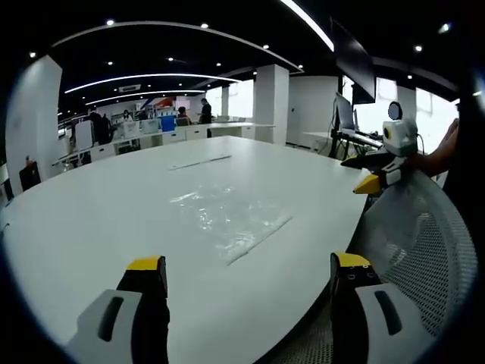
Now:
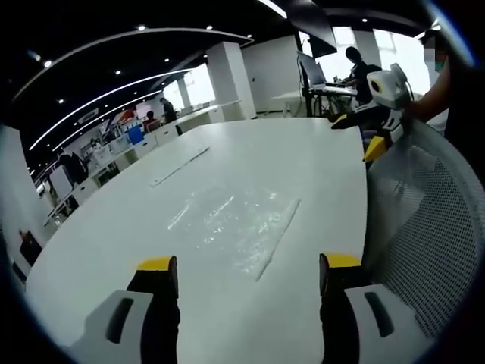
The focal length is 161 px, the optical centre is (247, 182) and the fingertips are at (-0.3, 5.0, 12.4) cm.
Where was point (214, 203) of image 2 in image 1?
[217, 198]
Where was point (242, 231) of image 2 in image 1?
[232, 225]
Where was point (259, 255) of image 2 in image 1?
[239, 247]
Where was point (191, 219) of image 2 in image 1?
[191, 204]
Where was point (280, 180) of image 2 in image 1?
[281, 198]
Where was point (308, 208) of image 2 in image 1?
[297, 225]
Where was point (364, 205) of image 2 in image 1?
[350, 234]
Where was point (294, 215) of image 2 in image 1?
[282, 226]
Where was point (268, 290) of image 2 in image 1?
[234, 275]
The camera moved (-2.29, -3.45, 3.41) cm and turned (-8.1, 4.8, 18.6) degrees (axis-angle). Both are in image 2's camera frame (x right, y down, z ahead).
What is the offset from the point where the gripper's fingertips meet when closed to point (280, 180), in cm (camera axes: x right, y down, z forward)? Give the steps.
Same point in image 1: (281, 198)
Lens distortion: small
Without the rotation = (281, 198) rotated by (8.1, -4.8, -18.6) degrees = (267, 166)
Shift in y = 166 - 180 = -14 px
Pixels from centre = 166 - 182 = -16 px
Depth = (focal length * move down - pixels from centre * move ahead) / shift = (161 * (-3.45) - (-16) * 3.41) / (-14) = (-555.45 - (-54.56)) / (-14) = -500.89 / (-14) = 35.8 cm
Right of the camera: about 7.4 cm
Down from the camera: about -0.3 cm
Offset = (right, down, depth) - fingertips = (7.4, -0.3, 35.8) - (-0.3, 5.0, 12.4) = (7.7, -5.3, 23.4) cm
Would closing now pinch that exact spot? no
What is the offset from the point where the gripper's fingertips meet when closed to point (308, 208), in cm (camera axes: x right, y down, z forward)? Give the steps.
Same point in image 1: (297, 225)
Lens distortion: small
Without the rotation = (297, 225) rotated by (8.1, -4.8, -18.6) degrees = (289, 186)
Shift in y = 186 - 208 = -22 px
Pixels from centre = 186 - 182 = 4 px
Depth = (focal length * move down - pixels from centre * move ahead) / shift = (161 * (-3.45) - 4 * 3.41) / (-22) = (-555.45 - 13.64) / (-22) = -569.09 / (-22) = 25.9 cm
Right of the camera: about 10.4 cm
Down from the camera: about 4.4 cm
Offset = (right, down, depth) - fingertips = (10.4, 4.4, 25.9) - (-0.3, 5.0, 12.4) = (10.7, -0.6, 13.5) cm
Would closing now pinch that exact spot? no
